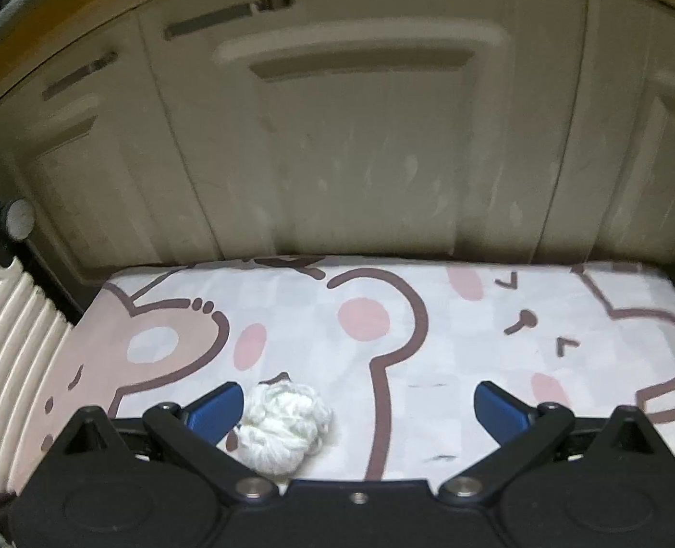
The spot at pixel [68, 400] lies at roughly 10.7 inches from the camera.
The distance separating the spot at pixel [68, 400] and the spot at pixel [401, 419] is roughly 12.9 inches.
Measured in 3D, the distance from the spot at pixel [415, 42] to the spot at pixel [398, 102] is 2.0 inches.
